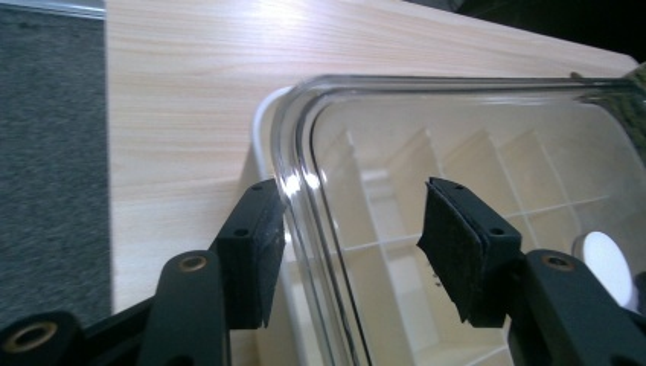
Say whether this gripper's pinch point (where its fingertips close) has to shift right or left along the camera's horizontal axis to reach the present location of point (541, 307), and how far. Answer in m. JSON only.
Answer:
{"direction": "right", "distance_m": 0.030}

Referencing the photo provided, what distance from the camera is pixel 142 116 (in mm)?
186

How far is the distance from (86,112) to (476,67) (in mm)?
842

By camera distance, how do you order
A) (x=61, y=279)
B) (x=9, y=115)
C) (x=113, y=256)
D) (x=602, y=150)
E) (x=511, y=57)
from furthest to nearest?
(x=9, y=115), (x=61, y=279), (x=511, y=57), (x=602, y=150), (x=113, y=256)

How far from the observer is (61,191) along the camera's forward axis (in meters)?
0.701

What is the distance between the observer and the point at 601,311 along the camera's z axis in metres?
0.054

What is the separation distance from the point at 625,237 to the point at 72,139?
37.50 inches

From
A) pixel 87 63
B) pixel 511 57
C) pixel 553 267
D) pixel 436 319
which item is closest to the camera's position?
pixel 553 267

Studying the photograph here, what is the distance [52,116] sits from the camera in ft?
2.441

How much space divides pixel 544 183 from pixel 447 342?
14.1 cm

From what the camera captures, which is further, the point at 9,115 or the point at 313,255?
the point at 9,115

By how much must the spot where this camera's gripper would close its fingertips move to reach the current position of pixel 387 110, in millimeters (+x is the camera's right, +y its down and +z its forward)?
(24, -46, 61)

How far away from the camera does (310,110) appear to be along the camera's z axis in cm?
12.6

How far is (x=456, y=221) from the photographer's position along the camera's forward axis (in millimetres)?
83

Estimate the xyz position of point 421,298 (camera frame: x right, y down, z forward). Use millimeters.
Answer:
(62, 73, 211)

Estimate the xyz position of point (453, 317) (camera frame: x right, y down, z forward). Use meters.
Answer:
(0.080, 0.083, 0.203)

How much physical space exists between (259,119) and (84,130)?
0.852 metres

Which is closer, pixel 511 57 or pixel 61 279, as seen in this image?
pixel 511 57

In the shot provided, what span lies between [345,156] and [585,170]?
8.37 inches

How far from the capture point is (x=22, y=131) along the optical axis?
0.709 meters

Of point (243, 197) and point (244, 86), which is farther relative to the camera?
point (244, 86)

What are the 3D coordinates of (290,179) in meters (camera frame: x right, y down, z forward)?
(-0.010, -0.001, 0.104)

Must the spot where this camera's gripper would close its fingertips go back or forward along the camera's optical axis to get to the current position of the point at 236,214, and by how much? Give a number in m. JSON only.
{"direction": "back", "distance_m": 0.034}

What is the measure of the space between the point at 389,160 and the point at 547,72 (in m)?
0.328

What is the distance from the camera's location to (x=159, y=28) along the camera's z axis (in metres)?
0.212

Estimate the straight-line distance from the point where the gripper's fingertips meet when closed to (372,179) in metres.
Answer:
0.120

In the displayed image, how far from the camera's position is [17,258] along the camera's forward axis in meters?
0.633
